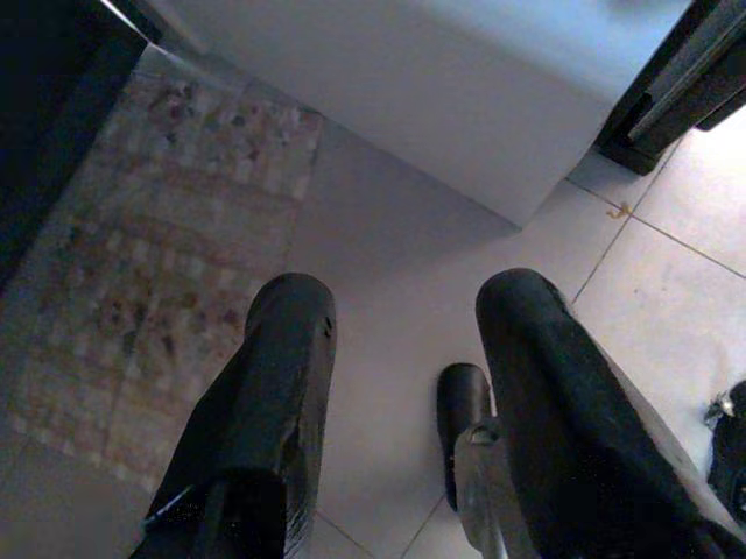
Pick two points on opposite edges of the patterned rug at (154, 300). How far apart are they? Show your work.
Real size ≈ 60.3 cm
Endpoints: (107, 468), (215, 91)
Size in pixels = √((215 − 107)² + (468 − 91)²) = 392 px
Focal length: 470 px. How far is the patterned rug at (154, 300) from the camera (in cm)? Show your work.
Depth = focal length × real size ÷ size in pixels = 470 × 60.3 ÷ 392 = 72.3 cm
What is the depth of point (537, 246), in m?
0.612
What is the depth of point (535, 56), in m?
0.245
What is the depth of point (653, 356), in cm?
57.9
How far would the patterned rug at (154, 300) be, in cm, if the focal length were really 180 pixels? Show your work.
Depth = focal length × real size ÷ size in pixels = 180 × 60.3 ÷ 392 = 27.7 cm
